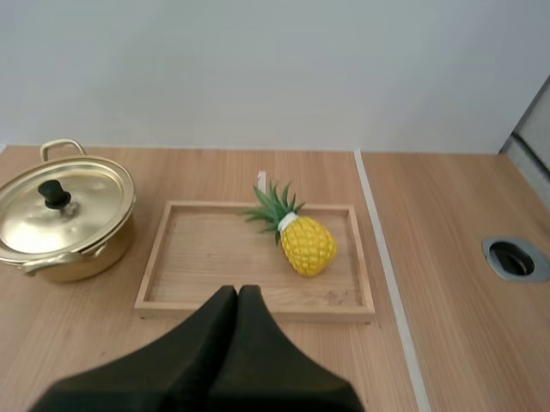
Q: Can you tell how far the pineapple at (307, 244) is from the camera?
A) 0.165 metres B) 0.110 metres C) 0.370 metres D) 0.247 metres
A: C
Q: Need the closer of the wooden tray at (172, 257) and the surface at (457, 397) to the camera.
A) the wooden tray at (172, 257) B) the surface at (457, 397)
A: B
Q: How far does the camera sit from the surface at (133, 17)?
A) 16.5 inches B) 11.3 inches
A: A
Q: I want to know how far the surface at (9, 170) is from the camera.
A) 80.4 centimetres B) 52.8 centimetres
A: B
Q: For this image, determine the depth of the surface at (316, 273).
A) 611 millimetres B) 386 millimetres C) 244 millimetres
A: B
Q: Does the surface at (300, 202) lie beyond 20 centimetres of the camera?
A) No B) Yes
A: B
